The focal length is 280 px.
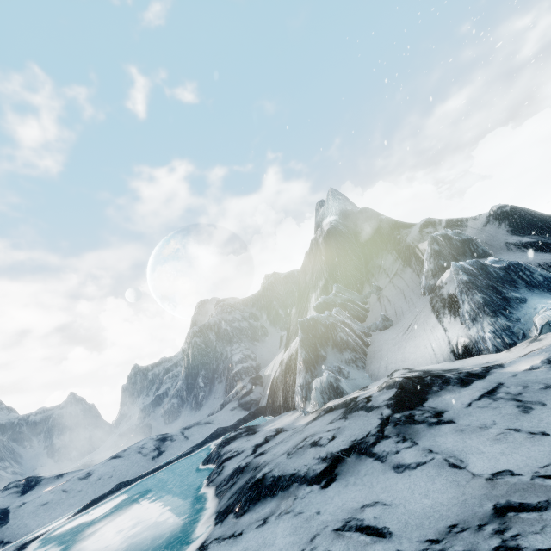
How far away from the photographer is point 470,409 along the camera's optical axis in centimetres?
891

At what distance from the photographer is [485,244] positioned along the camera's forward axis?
92.8 ft

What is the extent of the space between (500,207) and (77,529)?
46.3 metres

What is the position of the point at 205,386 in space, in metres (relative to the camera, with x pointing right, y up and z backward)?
(-15.44, -24.53, -60.62)

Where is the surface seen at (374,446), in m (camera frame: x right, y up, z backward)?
(3.21, -5.52, -8.91)

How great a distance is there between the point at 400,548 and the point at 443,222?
39.2 meters

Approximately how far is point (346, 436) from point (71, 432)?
91142 mm

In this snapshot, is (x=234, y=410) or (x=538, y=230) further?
(x=234, y=410)

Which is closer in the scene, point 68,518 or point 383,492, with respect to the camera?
point 383,492

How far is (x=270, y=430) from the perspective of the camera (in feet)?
67.2

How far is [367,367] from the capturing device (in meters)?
22.3

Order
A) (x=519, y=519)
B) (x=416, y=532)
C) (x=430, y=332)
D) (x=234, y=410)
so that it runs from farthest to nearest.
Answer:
(x=234, y=410) > (x=430, y=332) > (x=416, y=532) > (x=519, y=519)

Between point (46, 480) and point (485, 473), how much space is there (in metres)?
43.0

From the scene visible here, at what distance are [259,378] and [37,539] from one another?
103 feet

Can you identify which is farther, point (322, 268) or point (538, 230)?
point (322, 268)

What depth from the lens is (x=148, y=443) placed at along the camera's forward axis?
33.7 meters

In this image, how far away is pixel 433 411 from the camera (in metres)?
9.67

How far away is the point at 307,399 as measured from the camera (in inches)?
884

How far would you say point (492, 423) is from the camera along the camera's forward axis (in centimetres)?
768

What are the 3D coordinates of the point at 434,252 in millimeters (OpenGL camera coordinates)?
(15774, 2266, -27359)

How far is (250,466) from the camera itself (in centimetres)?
1317

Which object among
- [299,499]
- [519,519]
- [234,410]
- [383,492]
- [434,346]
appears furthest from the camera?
[234,410]

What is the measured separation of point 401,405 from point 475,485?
17.3 feet
